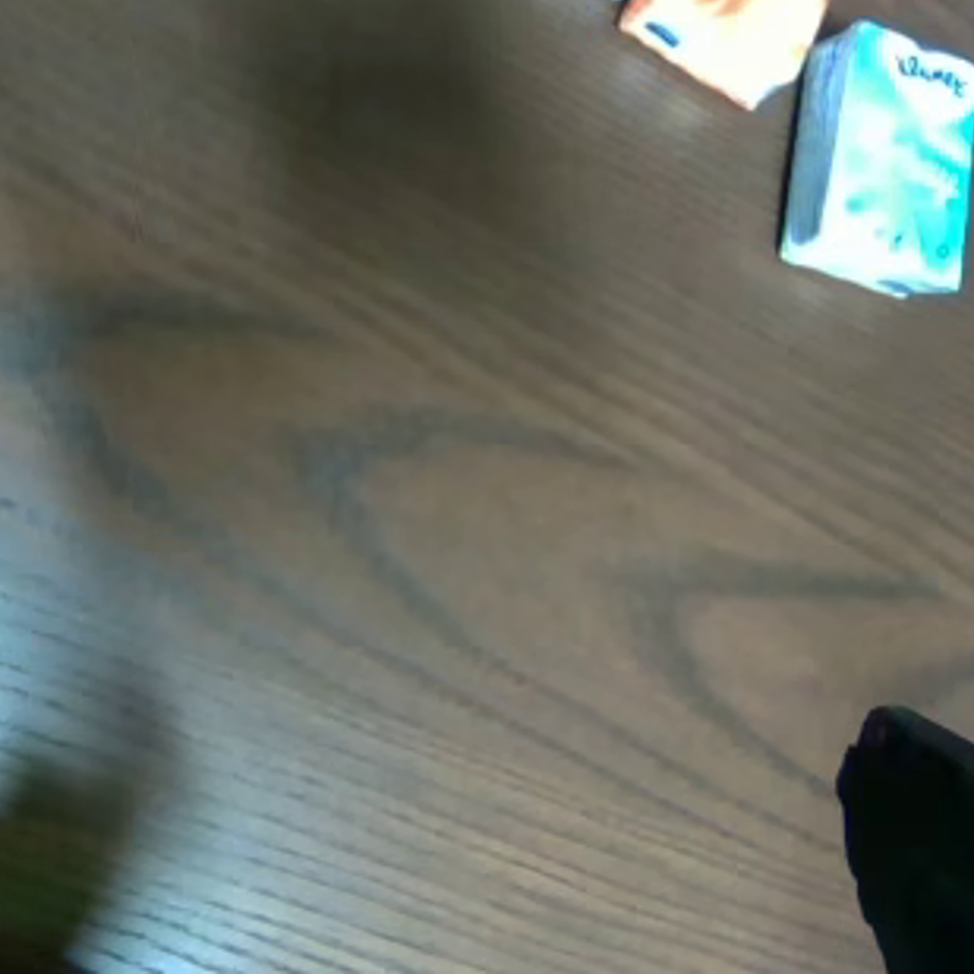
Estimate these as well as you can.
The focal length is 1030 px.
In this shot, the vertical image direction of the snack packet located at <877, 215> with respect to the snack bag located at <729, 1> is down.
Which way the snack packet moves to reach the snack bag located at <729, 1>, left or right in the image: left.
